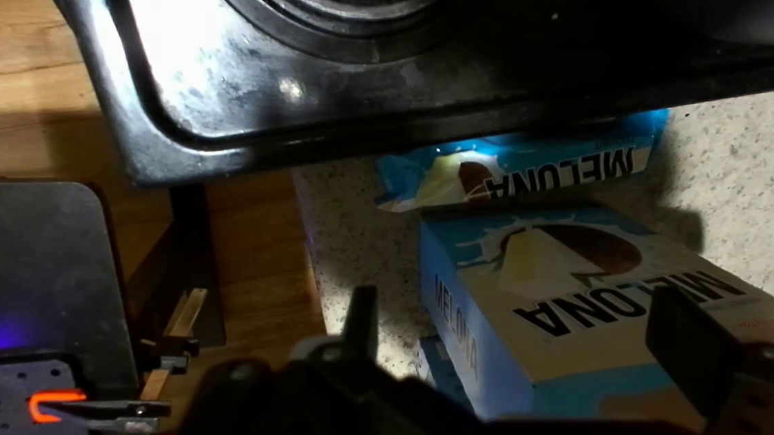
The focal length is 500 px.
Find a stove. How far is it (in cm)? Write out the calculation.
Position in the image: (247, 84)
Opposite edges: (97, 93), (747, 93)
Span in the image = 747 − 97 = 650 px
Real span ≈ 38.0 cm
Depth = focal length × real span / span in the image = 500 × 38.0 / 650 = 29.2 cm
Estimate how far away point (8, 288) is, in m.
0.420
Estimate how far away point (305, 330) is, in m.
1.391
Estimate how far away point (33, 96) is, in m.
1.066
